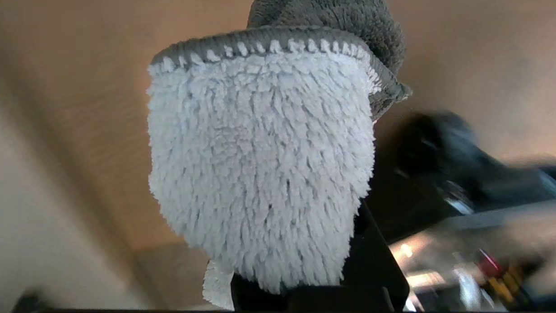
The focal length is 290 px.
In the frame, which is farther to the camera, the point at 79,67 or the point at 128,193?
the point at 128,193

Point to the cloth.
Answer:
(259, 173)

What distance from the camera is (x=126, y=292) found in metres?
0.563

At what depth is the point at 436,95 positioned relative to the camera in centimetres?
49.6

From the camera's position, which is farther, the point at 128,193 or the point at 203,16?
the point at 128,193

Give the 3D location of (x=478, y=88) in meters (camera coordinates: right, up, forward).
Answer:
(0.343, 0.116, 0.499)

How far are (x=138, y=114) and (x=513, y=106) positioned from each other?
64.5 centimetres

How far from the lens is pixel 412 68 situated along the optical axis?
0.460 meters

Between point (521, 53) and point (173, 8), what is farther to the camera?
point (521, 53)

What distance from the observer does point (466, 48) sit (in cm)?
45.0

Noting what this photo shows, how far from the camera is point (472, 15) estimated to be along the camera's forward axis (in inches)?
16.49

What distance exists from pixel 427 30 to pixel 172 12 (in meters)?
0.352

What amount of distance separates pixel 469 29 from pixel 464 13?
0.028 meters

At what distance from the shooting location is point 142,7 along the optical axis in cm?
34.7

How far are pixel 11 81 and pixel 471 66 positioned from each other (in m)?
0.656

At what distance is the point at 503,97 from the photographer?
518 millimetres

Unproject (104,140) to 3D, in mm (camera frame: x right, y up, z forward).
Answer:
(-266, 24, 448)

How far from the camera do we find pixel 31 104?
0.387 m
